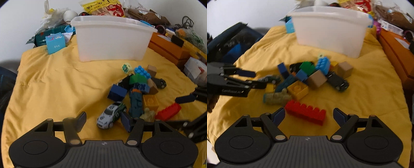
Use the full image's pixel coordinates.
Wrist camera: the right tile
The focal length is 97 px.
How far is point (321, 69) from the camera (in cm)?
20.6
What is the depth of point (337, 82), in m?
0.200
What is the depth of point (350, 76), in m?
0.226
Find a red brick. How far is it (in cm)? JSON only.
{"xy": [305, 112], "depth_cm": 15.8}
